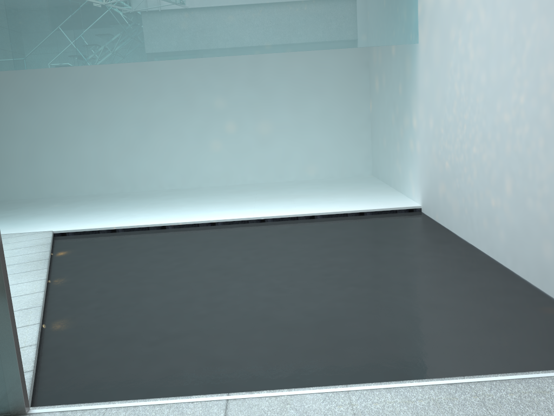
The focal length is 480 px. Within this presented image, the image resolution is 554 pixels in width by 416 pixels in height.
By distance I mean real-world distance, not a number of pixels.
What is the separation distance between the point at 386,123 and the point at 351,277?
3358 mm

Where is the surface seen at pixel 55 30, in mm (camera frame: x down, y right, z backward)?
(-1505, -2070, -4480)

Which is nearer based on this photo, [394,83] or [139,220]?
[139,220]

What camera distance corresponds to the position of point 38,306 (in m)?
2.81

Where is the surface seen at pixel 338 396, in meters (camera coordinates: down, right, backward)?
(0.74, 0.22, -1.74)

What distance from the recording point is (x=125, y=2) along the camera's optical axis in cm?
445

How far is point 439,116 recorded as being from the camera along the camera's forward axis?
4148 millimetres

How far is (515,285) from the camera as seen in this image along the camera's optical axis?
279 cm

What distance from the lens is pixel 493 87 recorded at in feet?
10.2

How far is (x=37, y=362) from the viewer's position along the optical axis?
2.27 meters

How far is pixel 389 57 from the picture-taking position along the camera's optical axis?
18.5 ft

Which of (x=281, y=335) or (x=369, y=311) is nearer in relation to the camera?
(x=281, y=335)

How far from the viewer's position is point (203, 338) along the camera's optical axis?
2.40 meters

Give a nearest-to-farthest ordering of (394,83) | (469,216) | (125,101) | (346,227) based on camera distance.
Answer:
(469,216), (346,227), (394,83), (125,101)

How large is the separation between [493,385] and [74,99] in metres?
6.57

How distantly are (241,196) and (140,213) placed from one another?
1.27m

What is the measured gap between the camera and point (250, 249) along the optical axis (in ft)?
12.7

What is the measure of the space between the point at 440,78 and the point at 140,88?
14.3ft

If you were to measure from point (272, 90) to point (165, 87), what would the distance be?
1.53 metres

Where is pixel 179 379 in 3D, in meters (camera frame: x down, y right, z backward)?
(0.80, -0.41, -2.04)

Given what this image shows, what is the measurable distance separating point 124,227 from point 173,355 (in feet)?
9.15

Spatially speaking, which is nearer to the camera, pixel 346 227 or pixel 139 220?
pixel 346 227

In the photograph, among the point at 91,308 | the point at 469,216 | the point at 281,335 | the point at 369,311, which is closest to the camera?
the point at 281,335
